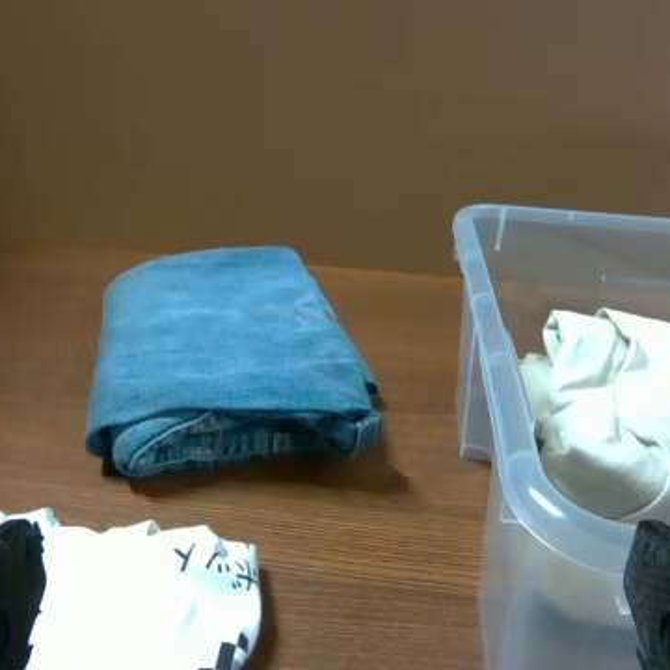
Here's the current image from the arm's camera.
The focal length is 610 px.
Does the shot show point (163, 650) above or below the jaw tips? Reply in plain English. Point (163, 650) appears below the jaw tips in the shot.
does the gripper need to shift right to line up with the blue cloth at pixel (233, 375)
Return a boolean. False
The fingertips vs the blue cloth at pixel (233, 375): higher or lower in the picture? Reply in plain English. In the picture, the fingertips appear lower than the blue cloth at pixel (233, 375).
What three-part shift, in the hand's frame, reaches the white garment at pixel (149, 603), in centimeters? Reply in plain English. The gripper-frame move from the fingertips to the white garment at pixel (149, 603) is 7.7 centimeters to the left, 13.2 centimeters down and 10.0 centimeters forward.
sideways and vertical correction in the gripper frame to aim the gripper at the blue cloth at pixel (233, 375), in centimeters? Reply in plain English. The sideways and vertical offset from the gripper's axis to the blue cloth at pixel (233, 375) is 6.3 centimeters to the left and 10.6 centimeters down.
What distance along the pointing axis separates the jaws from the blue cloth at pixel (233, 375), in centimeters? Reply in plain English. Along the gripper's pointing direction, the blue cloth at pixel (233, 375) lies ahead of the fingertips by 24.1 centimeters.
